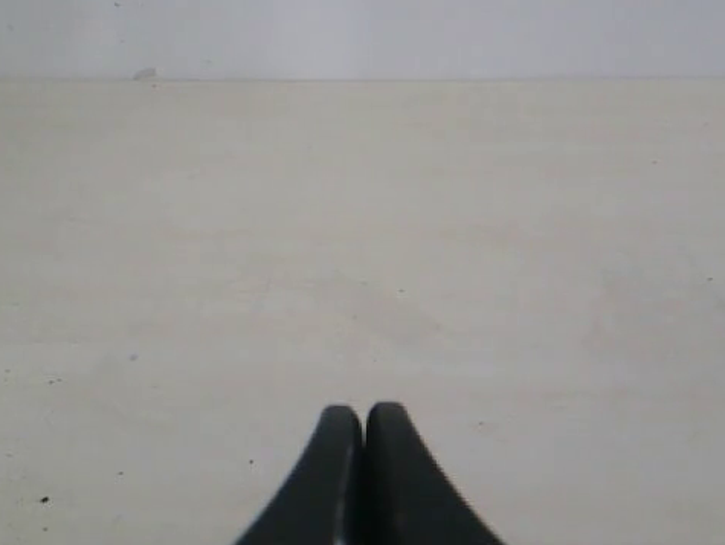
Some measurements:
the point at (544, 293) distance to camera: 42.5 centimetres
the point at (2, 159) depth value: 56.5 centimetres
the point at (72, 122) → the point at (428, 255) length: 33.6 centimetres
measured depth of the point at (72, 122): 61.4 centimetres
